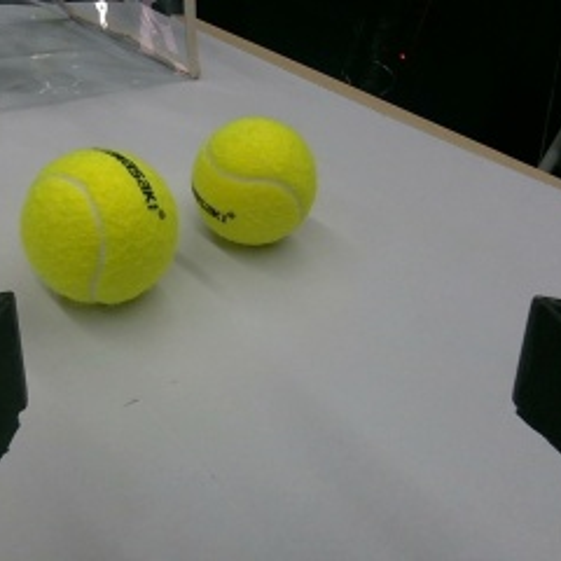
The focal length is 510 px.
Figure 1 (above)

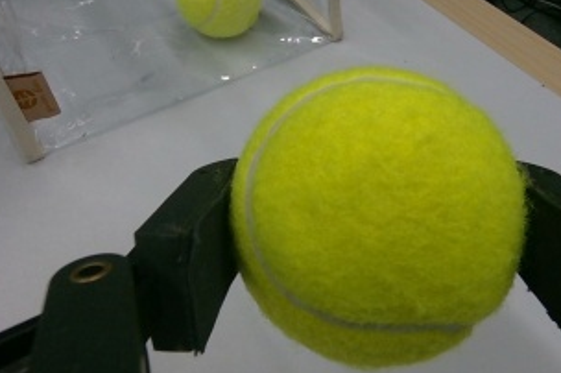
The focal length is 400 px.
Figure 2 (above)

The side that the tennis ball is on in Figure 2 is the right.
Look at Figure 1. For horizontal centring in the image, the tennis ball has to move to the right.
